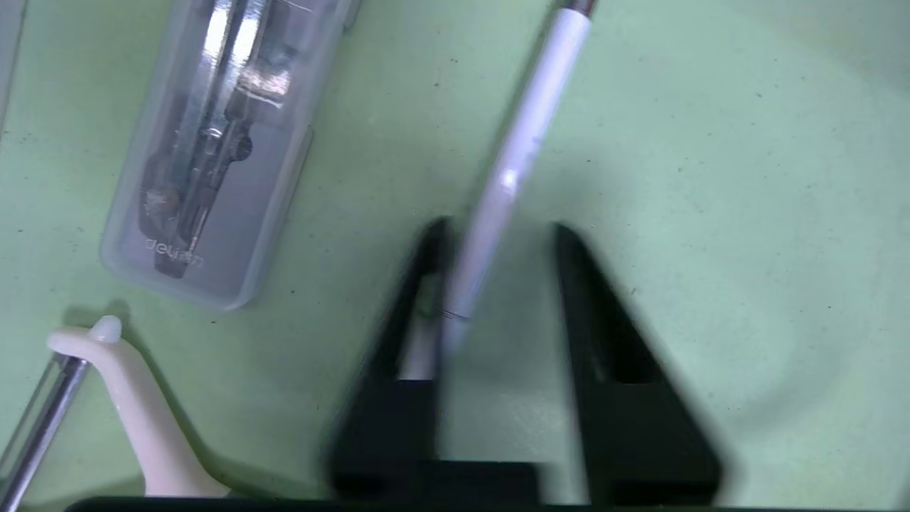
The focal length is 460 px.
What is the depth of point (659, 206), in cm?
12.3
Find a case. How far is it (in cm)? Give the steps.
Location: (222, 134)
Edge pixels: (144, 108), (302, 162)
Apparent size = sqrt((302 - 144)^2 + (162 - 108)^2) = 167 px
Real size: about 4.0 cm
Depth = focal length * real size / apparent size = 460 * 4.0 / 167 = 11.0 cm
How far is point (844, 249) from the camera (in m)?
0.13
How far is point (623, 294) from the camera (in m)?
0.12
